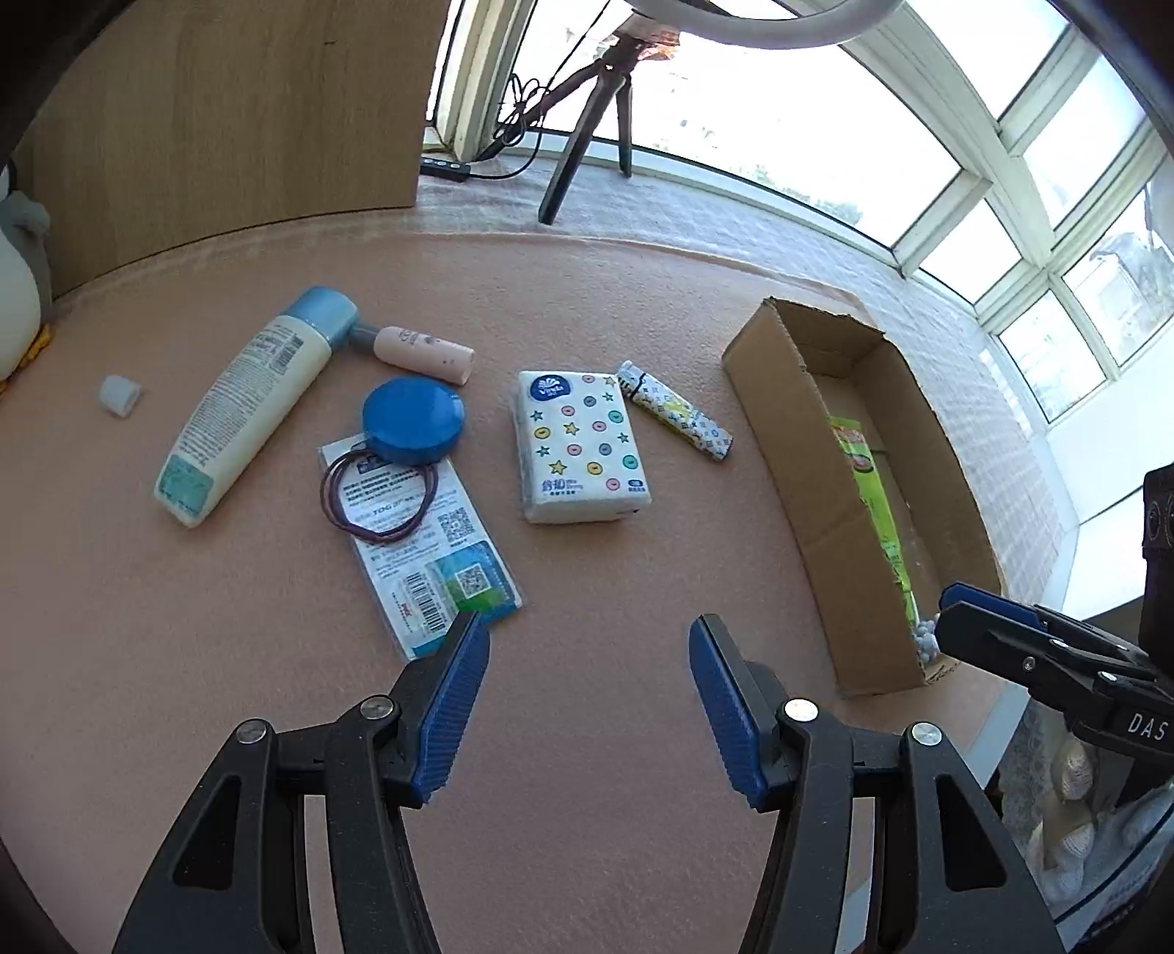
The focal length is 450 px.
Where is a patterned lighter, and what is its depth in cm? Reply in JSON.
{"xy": [642, 389], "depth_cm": 26.1}
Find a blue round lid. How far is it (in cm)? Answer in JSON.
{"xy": [413, 419], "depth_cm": 19.6}
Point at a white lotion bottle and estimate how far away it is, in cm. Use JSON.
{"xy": [254, 392], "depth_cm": 16.7}
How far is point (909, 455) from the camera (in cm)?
32.1
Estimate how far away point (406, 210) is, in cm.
29.4
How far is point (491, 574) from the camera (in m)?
0.191
